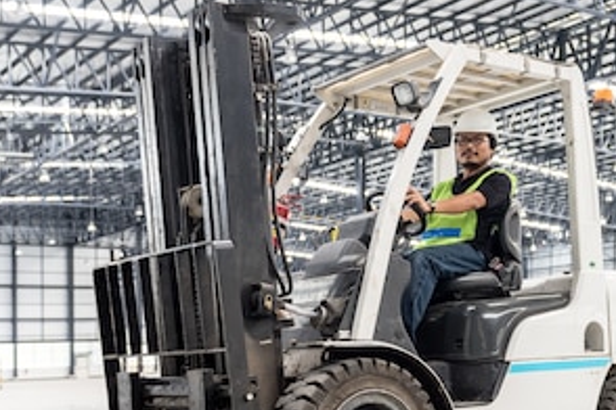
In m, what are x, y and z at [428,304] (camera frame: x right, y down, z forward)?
(0.68, 0.56, 6.03)

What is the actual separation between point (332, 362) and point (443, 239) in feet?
4.39

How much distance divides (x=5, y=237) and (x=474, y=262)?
185ft

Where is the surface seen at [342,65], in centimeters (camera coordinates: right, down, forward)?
(100, -398, 3105)

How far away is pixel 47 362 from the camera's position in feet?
193

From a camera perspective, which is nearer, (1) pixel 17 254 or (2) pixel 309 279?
(2) pixel 309 279

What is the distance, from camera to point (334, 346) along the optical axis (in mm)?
5265

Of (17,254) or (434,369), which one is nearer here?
(434,369)

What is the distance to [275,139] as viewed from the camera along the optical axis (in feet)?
17.9

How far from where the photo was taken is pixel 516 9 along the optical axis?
1108 inches

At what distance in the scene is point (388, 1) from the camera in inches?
1048

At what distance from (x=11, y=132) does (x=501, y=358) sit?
118ft

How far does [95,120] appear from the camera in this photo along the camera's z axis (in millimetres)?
38611

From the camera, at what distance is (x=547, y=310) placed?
622 cm

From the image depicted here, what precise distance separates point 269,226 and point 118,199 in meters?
48.4

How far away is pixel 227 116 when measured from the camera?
525 cm

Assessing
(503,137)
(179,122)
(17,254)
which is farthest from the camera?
(17,254)

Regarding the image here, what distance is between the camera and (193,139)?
18.8 feet

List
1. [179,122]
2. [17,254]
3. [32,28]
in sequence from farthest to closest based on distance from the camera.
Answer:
[17,254]
[32,28]
[179,122]

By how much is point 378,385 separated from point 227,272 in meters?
0.92

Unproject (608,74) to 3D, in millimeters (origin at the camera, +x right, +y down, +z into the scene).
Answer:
(8606, -3756, 30493)

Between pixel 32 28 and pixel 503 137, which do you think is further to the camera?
pixel 503 137

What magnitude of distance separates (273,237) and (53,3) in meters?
22.1
